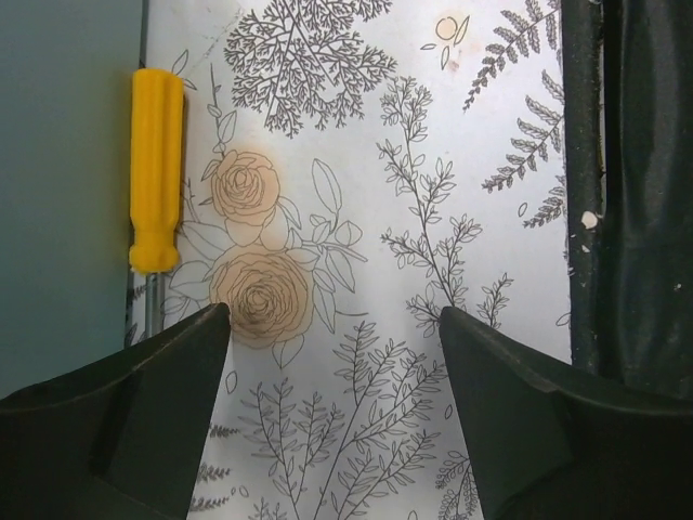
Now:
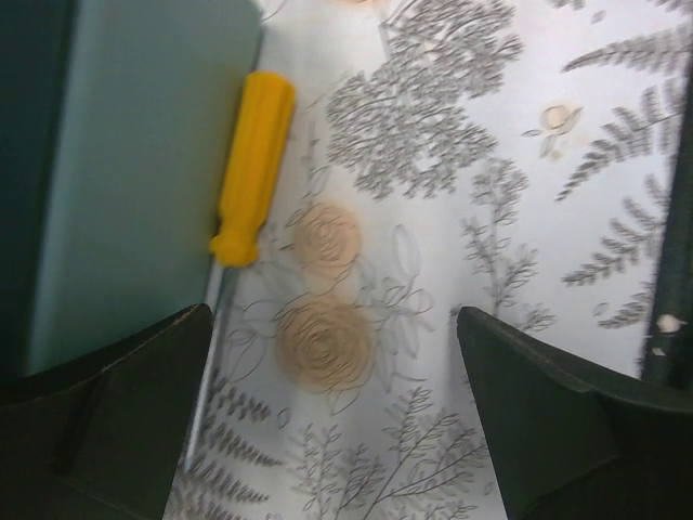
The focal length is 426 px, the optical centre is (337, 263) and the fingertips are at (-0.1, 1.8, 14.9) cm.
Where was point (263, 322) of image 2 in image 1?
[193, 284]
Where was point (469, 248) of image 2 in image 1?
[387, 171]
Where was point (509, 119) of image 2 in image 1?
[404, 36]
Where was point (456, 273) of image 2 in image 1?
[379, 198]
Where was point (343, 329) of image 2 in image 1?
[277, 277]
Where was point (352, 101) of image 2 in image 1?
[247, 41]
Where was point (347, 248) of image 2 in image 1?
[267, 192]
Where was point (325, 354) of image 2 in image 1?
[263, 306]
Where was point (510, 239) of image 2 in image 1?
[425, 156]
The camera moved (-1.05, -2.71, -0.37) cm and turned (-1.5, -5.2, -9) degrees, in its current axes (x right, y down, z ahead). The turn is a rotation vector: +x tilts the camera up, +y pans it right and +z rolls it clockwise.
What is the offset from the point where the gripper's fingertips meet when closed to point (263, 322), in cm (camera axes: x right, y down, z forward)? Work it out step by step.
Same point in image 1: (193, 284)
Lens distortion: small
Corrected for the turn = (193, 284) rotated by (1.5, 5.2, 9) degrees = (234, 253)
Parallax in y = 253 − 322 = -69 px
Pixels from centre = 253 − 263 = -10 px
Depth = (focal length × move down − pixels from centre × move ahead) / parallax = (426 × (-2.71) − (-10) × (-0.37)) / (-69) = (-1154.46 − 3.7) / (-69) = -1158.16 / (-69) = 16.8 cm
Right of the camera = (x − centre x) × depth / focal length = (263 − 337) × 16.8 / 426 = -2.9 cm
Down from the camera = (y − centre y) × depth / focal length = (322 − 263) × 16.8 / 426 = 2.3 cm
Offset = (right, down, depth) − fingertips = (-2.9, 2.3, 16.8) − (-0.1, 1.8, 14.9) = (-2.8, 0.5, 1.9) cm
Would the fingertips close on that exact spot? maybe
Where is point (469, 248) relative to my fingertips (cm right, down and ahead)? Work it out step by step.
Same point in image 1: (387, 171)
Lens distortion: small
Corrected for the turn = (387, 171) rotated by (1.5, 5.2, 9) degrees = (442, 170)
Parallax in y = 170 − 248 = -78 px
Pixels from centre = 170 − 263 = -93 px
Depth = (focal length × move down − pixels from centre × move ahead) / parallax = (426 × (-2.71) − (-93) × (-0.37)) / (-78) = (-1154.46 − 34.41) / (-78) = -1188.87 / (-78) = 15.2 cm
Right of the camera = (x − centre x) × depth / focal length = (469 − 337) × 15.2 / 426 = 4.7 cm
Down from the camera = (y − centre y) × depth / focal length = (248 − 263) × 15.2 / 426 = -0.5 cm
Offset = (right, down, depth) − fingertips = (4.7, -0.5, 15.2) − (-0.1, 1.8, 14.9) = (4.8, -2.3, 0.3) cm
Would the fingertips close on that exact spot? no
